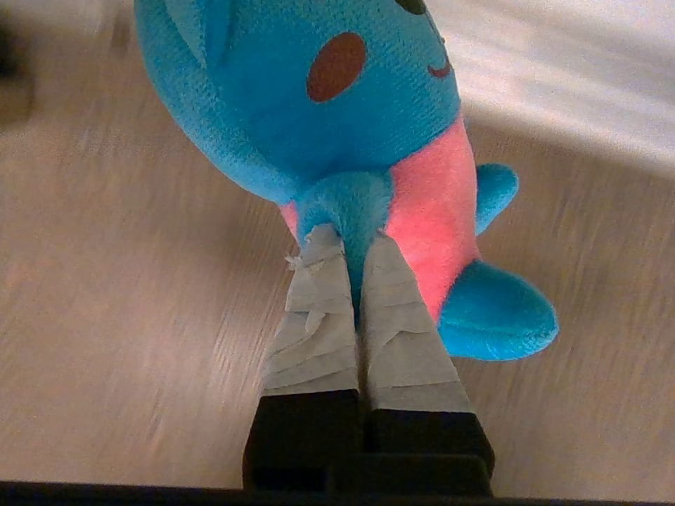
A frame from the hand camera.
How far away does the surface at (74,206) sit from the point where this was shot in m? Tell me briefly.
Relative to the camera, the surface at (74,206) sits at a depth of 0.474 metres.
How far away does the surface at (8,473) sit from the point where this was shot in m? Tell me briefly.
Relative to the camera, the surface at (8,473) sits at a depth of 0.566 metres.
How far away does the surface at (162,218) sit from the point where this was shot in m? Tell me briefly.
Relative to the camera, the surface at (162,218) sits at a depth of 0.501 metres.
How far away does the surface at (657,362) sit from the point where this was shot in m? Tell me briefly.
Relative to the camera, the surface at (657,362) sits at a depth of 0.737 metres.
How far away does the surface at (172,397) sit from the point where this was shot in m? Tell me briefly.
Relative to the camera, the surface at (172,397) sits at a depth of 0.576 metres.
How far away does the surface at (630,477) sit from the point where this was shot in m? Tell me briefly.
Relative to the camera, the surface at (630,477) sits at a depth of 0.822 metres.
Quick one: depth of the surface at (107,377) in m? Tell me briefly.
From the viewpoint of this photo, the surface at (107,377) is 0.545 metres away.
